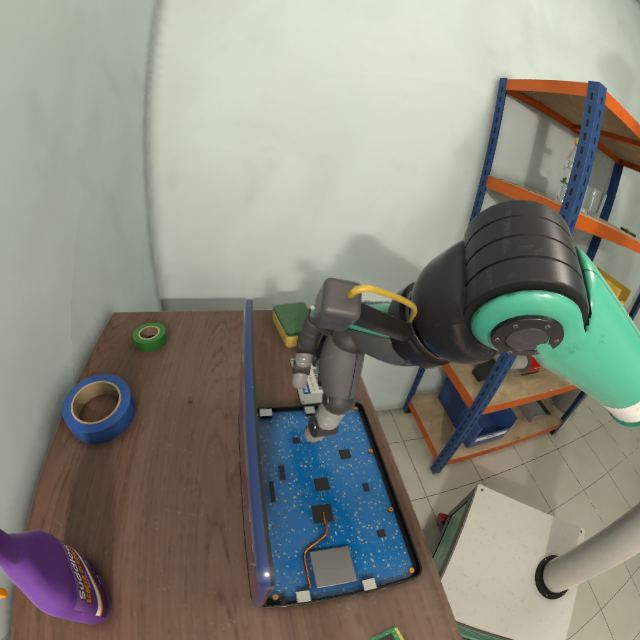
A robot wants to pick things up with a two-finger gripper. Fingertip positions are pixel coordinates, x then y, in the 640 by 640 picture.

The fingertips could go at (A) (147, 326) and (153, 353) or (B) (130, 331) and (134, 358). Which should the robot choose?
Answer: A

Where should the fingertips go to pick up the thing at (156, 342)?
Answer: [[130, 344], [171, 334]]

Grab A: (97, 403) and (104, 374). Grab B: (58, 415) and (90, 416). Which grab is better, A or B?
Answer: A

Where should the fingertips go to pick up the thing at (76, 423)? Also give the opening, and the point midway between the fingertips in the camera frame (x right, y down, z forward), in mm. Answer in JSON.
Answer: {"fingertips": [[113, 403], [136, 390]], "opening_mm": 42, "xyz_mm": [-287, 113, 397]}

